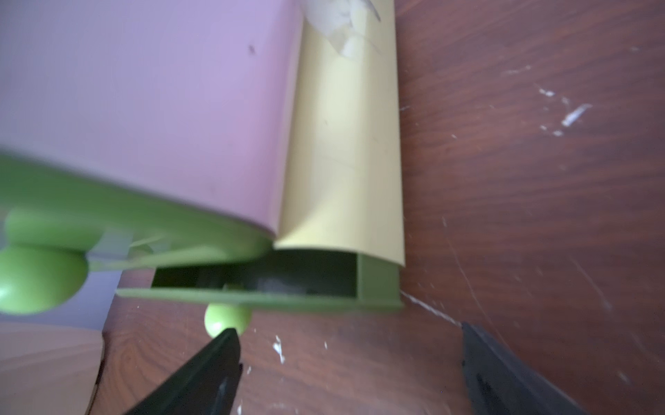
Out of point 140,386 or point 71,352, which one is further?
point 71,352

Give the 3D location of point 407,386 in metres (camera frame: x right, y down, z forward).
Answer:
(0.030, 0.076, 0.106)

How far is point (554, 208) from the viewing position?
95mm

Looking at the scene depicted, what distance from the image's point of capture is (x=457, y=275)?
106mm

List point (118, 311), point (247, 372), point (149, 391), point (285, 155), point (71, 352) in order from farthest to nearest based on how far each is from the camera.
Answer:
point (118, 311) → point (71, 352) → point (149, 391) → point (247, 372) → point (285, 155)

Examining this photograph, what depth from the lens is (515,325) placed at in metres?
0.090

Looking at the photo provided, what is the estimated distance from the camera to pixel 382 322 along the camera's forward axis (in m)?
0.121

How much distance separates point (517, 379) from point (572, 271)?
0.157ft

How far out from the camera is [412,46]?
0.167 metres

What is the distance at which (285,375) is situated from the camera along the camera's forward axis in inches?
5.89

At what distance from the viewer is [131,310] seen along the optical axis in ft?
1.220

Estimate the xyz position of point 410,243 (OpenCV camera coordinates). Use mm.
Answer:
(36, 18, 122)

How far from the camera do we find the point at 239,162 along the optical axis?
6.0 centimetres

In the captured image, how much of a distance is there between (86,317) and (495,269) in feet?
2.057

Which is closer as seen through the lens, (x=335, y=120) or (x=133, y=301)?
(x=335, y=120)

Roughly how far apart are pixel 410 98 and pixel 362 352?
0.146 meters
